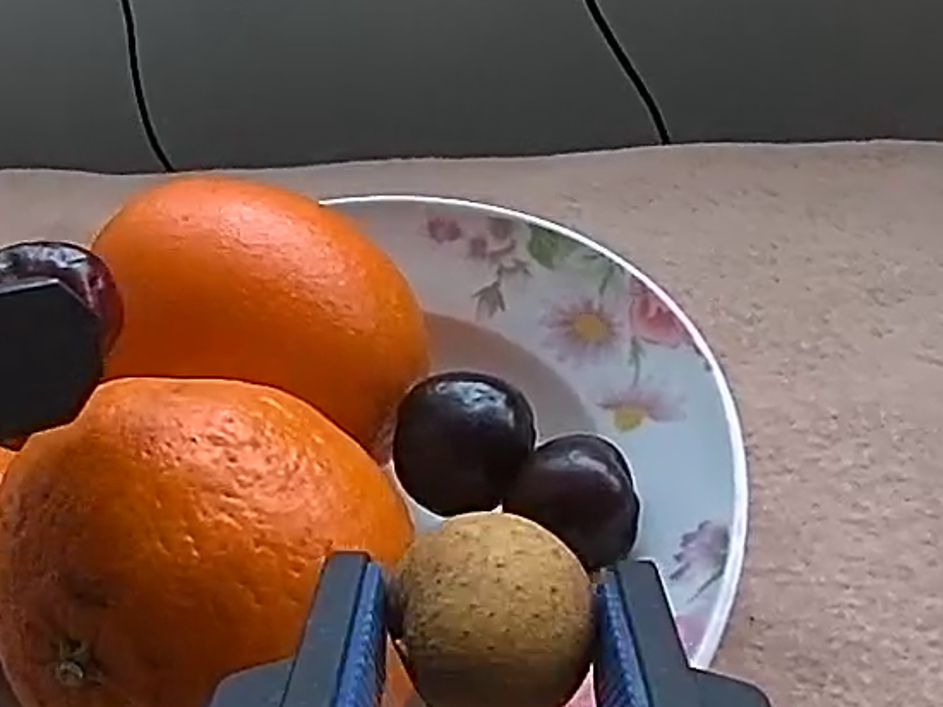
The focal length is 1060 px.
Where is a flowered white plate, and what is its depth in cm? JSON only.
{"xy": [532, 302], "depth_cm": 23.4}
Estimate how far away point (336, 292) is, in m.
0.20
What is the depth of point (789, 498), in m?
0.21
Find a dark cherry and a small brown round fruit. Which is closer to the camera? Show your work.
Dark cherry: pixel (465, 435), depth ≈ 19.0 cm
Small brown round fruit: pixel (492, 598), depth ≈ 11.1 cm
Comparison: 11.1 < 19.0
Closer to the camera: small brown round fruit
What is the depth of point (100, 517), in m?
0.14
